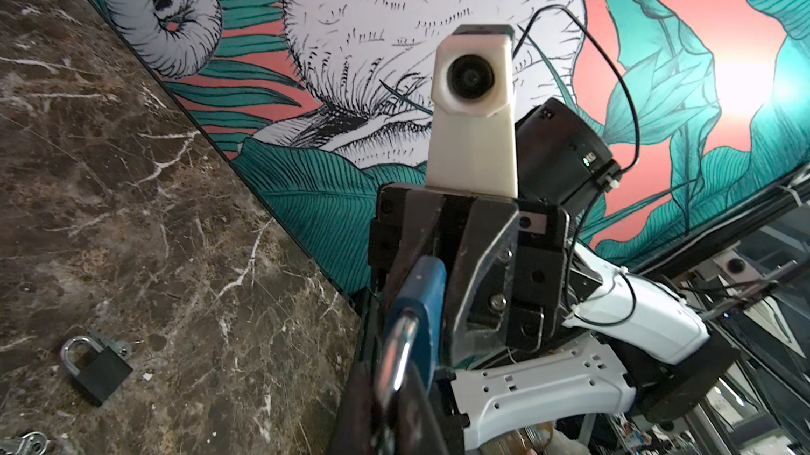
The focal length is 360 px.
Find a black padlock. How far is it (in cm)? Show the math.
Position in the image: (108, 371)
Opposite edges: (65, 341), (116, 389)
Size in pixels = √((116 - 65)² + (389 - 341)²) = 70 px
Real size ≈ 5.3 cm
Depth = focal length × real size / size in pixels = 360 × 5.3 / 70 = 27.3 cm
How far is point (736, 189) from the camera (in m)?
0.65
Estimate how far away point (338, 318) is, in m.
0.60
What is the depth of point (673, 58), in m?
0.58
